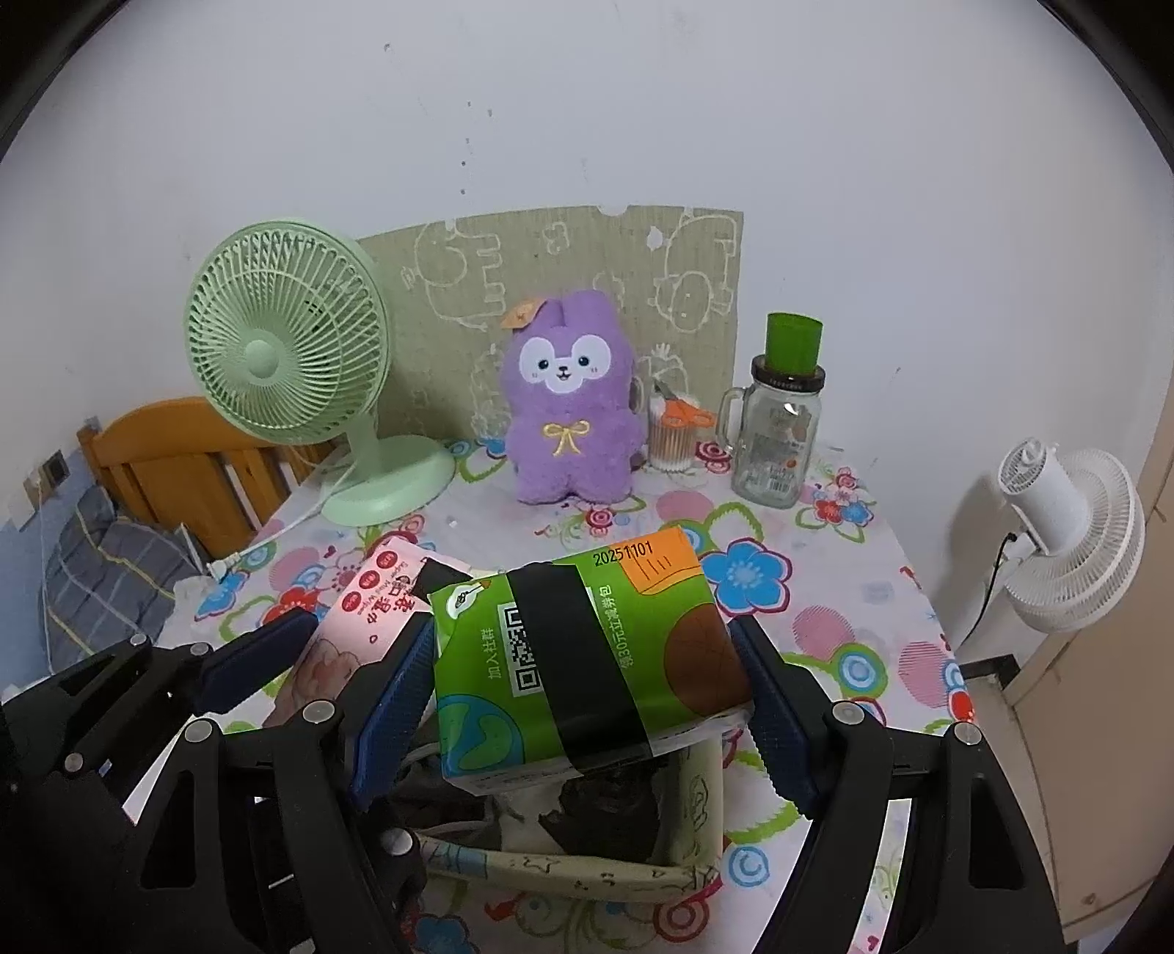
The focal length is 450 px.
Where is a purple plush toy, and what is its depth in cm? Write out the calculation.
Location: (572, 439)
Opposite edges: (509, 403), (628, 394)
Apparent span = √((628 − 509)² + (403 − 394)²) = 119 px
Actual span ≈ 11.9 cm
Depth = focal length × actual span / apparent span = 450 × 11.9 / 119 = 45.0 cm
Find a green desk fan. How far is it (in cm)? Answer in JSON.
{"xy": [287, 332], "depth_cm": 28.4}
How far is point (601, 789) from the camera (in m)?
0.172
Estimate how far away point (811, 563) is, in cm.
36.7
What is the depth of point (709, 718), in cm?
8.8
